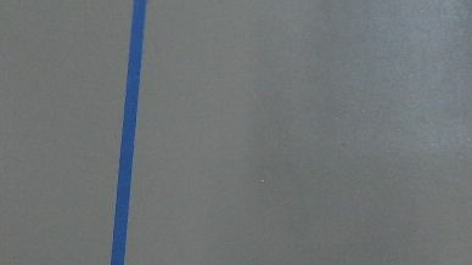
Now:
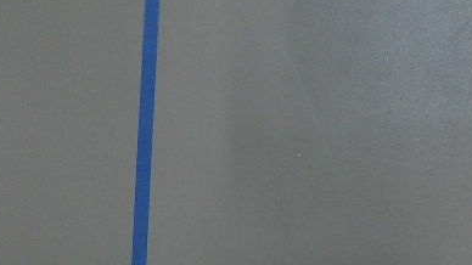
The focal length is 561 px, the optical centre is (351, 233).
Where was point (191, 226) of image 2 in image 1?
[165, 242]
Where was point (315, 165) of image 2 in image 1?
[279, 189]
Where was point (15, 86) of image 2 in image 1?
[10, 113]
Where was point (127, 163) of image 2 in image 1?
[108, 184]
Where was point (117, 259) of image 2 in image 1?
out of view
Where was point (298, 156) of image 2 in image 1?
[263, 180]
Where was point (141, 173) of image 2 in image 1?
[121, 193]
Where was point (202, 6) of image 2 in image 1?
[181, 44]
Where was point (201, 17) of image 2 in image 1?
[180, 54]
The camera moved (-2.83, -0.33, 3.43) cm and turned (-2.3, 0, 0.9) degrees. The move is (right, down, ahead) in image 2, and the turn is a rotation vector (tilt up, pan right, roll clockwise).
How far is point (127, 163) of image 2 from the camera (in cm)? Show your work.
Match in image 1: (108, 184)
Lens distortion: small
Corrected for the turn = (108, 184) rotated by (2.3, 0, -0.9) degrees = (106, 165)
Disparity in x = 106 - 127 = -21 px
Pixels from centre = 106 - 351 = -245 px
Depth = (focal length × move right - pixels from centre × move ahead) / disparity = (561 × (-2.83) - (-245) × 3.43) / (-21) = (-1587.63 - (-840.35)) / (-21) = -747.28 / (-21) = 35.6 cm
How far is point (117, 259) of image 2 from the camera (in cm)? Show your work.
Match in image 1: out of view, so can't triangulate
Estimated depth ≈ 35.8 cm
